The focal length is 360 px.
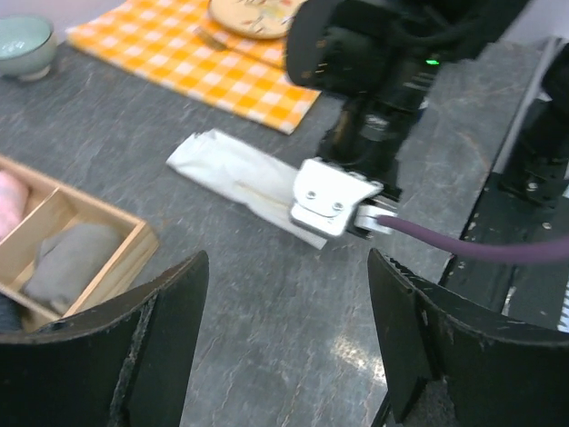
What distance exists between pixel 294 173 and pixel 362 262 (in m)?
0.140

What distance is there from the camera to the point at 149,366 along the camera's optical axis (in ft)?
0.288

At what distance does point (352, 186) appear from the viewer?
245 millimetres

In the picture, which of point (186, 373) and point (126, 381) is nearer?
point (126, 381)

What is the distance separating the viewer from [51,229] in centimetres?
39.5

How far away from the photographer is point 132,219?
36.4cm

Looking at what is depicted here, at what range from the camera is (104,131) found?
499 mm

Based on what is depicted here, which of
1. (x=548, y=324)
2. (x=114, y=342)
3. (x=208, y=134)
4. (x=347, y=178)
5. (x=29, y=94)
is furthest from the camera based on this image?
(x=29, y=94)

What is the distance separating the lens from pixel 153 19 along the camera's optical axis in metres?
0.645

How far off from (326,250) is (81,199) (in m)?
0.270

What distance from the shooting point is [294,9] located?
65.1cm

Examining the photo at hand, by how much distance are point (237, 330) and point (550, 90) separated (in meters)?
0.434

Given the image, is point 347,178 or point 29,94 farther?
point 29,94

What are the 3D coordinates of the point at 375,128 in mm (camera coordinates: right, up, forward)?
(71, 66, 275)

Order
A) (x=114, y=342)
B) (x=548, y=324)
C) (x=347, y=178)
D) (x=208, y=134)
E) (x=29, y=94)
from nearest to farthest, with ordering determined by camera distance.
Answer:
(x=114, y=342)
(x=347, y=178)
(x=548, y=324)
(x=208, y=134)
(x=29, y=94)

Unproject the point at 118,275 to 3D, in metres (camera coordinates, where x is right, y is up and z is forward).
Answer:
(-0.163, -0.061, 0.352)

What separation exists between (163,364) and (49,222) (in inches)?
14.52

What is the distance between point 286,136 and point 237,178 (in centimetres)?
9.7

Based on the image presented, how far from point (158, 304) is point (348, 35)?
0.655 ft

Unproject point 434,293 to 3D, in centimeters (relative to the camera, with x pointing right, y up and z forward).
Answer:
(4.1, -2.2, 9.5)

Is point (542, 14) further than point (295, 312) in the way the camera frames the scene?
Yes

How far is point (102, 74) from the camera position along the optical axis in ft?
1.851

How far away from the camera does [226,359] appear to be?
1.108 ft
